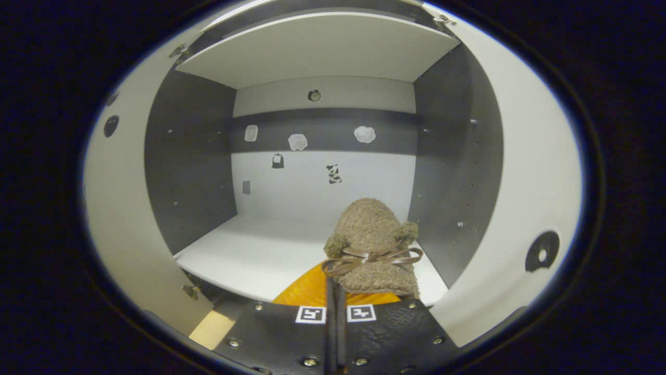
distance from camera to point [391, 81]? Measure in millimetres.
The camera is 327 mm from point [391, 81].
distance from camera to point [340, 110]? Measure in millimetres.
The camera is 359 mm from point [340, 110].
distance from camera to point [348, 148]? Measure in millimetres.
The camera is 383 mm from point [348, 148].
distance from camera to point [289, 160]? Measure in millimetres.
The camera is 402 mm from point [289, 160].
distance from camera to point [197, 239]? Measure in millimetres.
The camera is 274 mm from point [197, 239].
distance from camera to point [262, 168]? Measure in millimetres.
The camera is 413 mm from point [262, 168].
